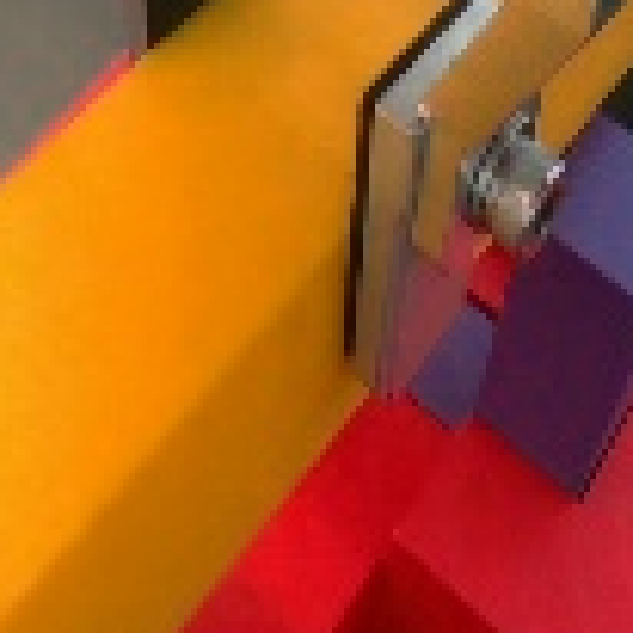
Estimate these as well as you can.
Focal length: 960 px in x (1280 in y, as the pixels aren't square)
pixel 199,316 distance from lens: 0.11 m
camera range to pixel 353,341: 0.13 m
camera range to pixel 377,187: 0.11 m
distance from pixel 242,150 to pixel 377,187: 0.02 m
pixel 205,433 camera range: 0.11 m
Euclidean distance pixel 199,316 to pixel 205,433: 0.01 m
